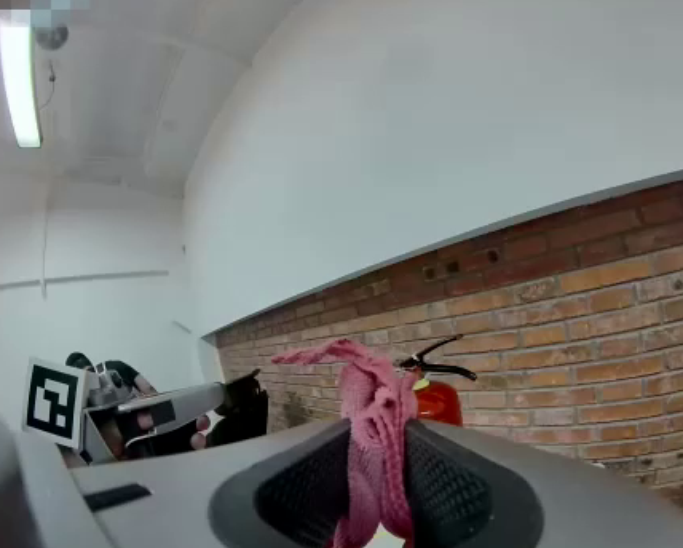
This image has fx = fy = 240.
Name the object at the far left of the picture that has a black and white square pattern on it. A fiducial marker
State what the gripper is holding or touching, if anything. A pink cloth
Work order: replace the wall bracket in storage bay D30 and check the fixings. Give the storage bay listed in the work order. The storage bay listed is D30.
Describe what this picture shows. A gripper holds a knotted pink cloth in a room with a part-brick, part-white wall, with a red fire extinguisher behind it and another device with a square marker to the left.
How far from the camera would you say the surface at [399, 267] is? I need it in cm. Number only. 79.0
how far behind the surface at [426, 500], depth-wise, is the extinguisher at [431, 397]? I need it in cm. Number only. 23.4
